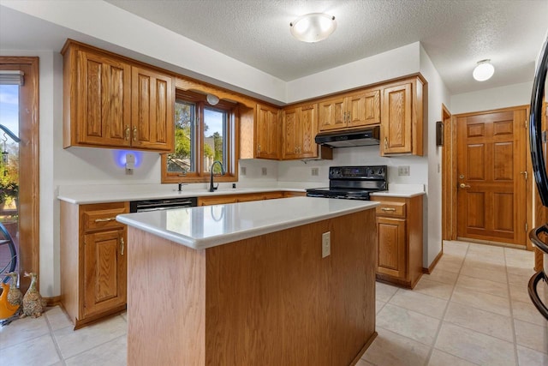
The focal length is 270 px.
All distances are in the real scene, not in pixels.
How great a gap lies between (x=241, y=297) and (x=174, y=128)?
7.44 ft

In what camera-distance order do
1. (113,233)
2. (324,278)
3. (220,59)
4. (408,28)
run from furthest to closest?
1. (220,59)
2. (408,28)
3. (113,233)
4. (324,278)

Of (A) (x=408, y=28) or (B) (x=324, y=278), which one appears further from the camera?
(A) (x=408, y=28)

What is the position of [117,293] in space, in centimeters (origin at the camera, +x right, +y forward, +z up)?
(-122, 213, -86)

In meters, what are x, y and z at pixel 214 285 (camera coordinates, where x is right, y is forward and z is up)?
(-0.19, 0.88, -0.33)

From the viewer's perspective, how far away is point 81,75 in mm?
2166

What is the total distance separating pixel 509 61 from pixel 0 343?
17.8ft

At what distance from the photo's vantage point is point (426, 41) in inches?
110

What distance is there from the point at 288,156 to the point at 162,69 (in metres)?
2.02

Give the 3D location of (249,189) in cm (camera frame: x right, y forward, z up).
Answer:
(-34, 379, -8)

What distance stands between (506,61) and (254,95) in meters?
3.06

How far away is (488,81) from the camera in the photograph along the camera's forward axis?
3906 millimetres

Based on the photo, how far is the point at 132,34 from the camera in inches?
91.4

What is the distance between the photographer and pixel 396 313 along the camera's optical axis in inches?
86.9

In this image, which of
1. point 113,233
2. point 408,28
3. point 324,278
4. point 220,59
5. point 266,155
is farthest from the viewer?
point 266,155

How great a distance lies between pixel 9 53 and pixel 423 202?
4184 millimetres

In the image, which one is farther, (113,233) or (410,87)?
(410,87)

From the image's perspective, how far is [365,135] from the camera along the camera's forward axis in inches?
122

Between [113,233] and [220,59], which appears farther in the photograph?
[220,59]

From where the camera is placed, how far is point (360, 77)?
3207 mm

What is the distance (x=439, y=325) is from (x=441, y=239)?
2.11 metres

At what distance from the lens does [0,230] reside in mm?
2328

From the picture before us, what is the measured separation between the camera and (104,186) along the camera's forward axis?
258 centimetres
